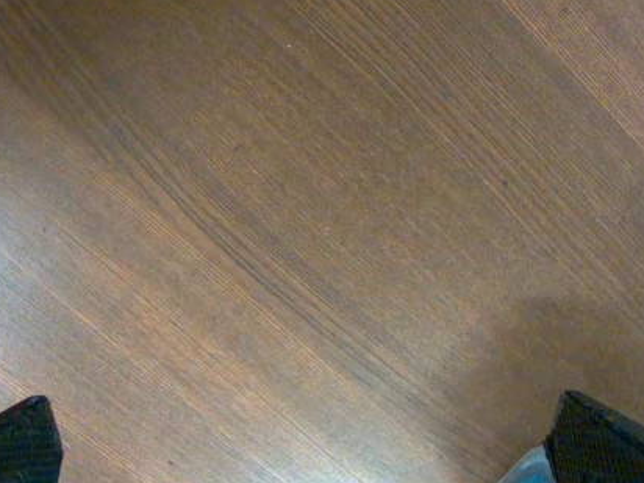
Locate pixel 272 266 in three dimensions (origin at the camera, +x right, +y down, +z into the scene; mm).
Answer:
(-37, 19, 378)

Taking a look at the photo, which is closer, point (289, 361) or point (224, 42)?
point (224, 42)

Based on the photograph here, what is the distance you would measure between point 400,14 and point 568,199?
18.6 centimetres

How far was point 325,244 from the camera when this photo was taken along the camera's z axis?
0.379 metres

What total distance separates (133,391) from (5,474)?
327 millimetres

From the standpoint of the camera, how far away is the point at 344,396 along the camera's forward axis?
39.3 centimetres

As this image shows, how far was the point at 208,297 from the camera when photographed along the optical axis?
1.235 feet

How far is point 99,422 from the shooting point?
38.1cm

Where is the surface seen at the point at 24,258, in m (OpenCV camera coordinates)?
(-0.217, 0.013, 0.363)

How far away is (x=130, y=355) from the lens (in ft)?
1.237

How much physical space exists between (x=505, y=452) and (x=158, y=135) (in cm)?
36.4

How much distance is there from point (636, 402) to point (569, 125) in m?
0.229

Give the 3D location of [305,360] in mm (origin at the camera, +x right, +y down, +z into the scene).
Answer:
(-13, 91, 388)

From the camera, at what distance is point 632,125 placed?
1.270ft

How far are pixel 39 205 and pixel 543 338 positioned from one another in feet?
1.287

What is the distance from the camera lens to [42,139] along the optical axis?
355mm

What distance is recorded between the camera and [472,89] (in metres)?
0.374

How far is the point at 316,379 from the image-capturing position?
15.36 inches

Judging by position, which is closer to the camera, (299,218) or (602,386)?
(299,218)

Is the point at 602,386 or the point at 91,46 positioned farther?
the point at 602,386

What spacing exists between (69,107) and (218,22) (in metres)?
0.121
